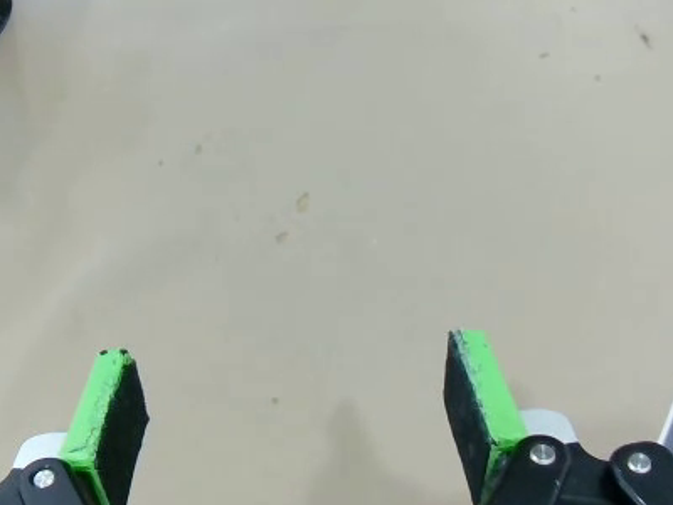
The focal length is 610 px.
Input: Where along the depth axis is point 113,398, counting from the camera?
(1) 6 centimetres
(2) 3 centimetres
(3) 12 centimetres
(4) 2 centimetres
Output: 3
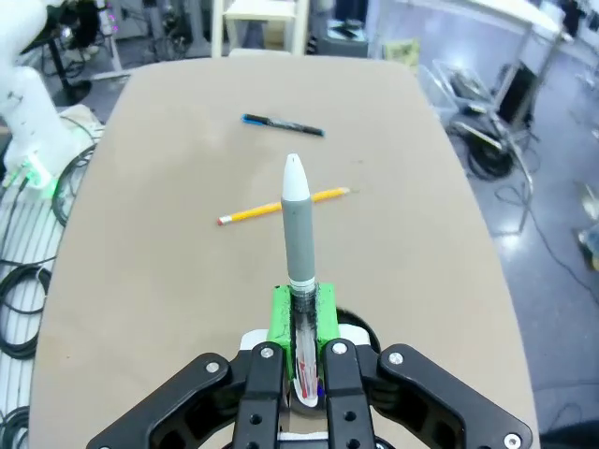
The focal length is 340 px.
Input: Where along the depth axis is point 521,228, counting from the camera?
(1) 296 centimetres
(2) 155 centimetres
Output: 2
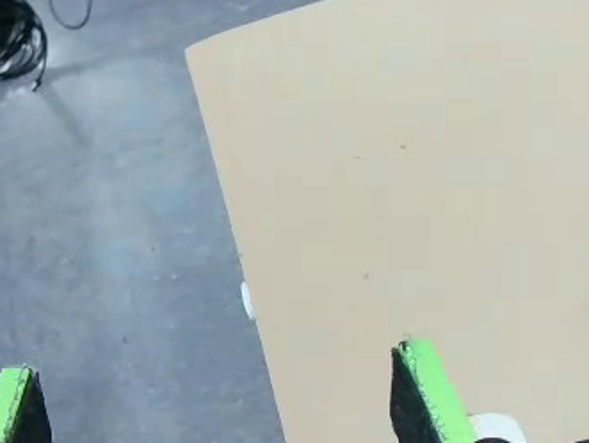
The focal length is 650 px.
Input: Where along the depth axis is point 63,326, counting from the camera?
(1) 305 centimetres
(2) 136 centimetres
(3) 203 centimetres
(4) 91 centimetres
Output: 2
